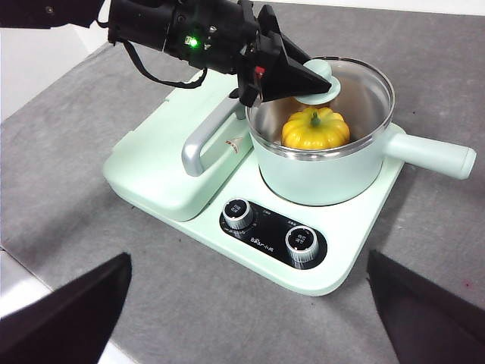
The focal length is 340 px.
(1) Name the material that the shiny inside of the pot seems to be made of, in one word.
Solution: Metal
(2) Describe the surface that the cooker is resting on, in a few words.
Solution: A dark grey tabletop
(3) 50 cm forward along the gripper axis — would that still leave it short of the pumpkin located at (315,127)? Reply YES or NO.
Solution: NO
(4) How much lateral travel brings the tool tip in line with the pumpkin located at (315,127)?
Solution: right by 7.9 cm
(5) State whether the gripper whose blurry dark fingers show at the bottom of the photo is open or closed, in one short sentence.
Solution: The gripper is open.
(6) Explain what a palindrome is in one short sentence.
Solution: A palindrome is a word or phrase that reads the same forwards and backwards.
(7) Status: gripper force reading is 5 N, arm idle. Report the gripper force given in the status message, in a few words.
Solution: 5 N
